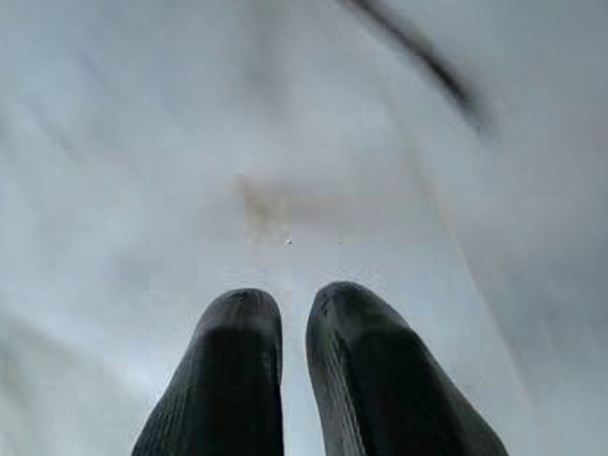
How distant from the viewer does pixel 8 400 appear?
825 mm

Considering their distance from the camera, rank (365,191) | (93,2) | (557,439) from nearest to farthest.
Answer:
(557,439), (365,191), (93,2)

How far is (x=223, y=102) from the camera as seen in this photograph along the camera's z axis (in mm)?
857

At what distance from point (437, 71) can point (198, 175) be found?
0.359 metres

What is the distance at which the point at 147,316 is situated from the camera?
2.627 feet

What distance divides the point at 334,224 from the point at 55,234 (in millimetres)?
421

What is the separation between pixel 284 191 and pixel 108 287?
28.5 cm

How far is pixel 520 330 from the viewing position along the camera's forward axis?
0.704m

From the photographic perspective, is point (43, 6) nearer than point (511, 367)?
No

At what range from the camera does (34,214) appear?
888 millimetres

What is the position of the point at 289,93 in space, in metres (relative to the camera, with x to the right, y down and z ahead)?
(-0.022, -0.186, 0.844)

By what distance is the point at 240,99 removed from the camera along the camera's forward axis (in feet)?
2.799

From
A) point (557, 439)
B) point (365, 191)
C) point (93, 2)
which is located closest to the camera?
point (557, 439)

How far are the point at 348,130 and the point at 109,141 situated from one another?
356mm

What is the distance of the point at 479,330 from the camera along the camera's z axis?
70.5 centimetres

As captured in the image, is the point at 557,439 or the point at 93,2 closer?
the point at 557,439

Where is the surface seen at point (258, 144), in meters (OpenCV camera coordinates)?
(-0.065, -0.115, 0.836)

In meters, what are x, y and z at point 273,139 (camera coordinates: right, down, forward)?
(-0.044, -0.122, 0.835)

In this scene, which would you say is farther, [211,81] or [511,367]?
[211,81]

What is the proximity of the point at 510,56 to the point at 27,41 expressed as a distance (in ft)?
2.451

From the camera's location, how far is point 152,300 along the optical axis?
805mm

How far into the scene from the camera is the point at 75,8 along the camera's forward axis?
94.4 cm

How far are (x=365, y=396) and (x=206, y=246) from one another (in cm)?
76.0
